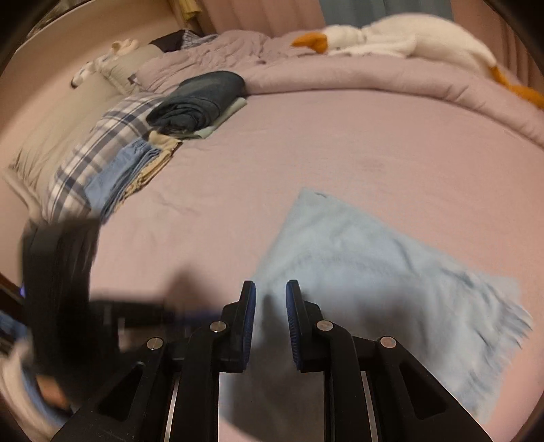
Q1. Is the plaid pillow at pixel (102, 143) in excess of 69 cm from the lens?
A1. no

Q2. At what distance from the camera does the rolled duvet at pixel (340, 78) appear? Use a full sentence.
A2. The rolled duvet at pixel (340, 78) sits 33 cm from the camera.

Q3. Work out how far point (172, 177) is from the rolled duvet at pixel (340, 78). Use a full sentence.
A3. Measured point to point, point (172, 177) and the rolled duvet at pixel (340, 78) are 39 cm apart.

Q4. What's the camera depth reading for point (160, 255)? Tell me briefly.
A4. The camera sees point (160, 255) at a depth of 23 cm.

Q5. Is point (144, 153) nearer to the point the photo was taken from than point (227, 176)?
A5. no

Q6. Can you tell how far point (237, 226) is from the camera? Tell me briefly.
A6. Looking through the camera, point (237, 226) is about 21 cm away.

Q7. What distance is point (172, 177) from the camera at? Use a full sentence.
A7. As far as I can tell, point (172, 177) is 34 cm from the camera.

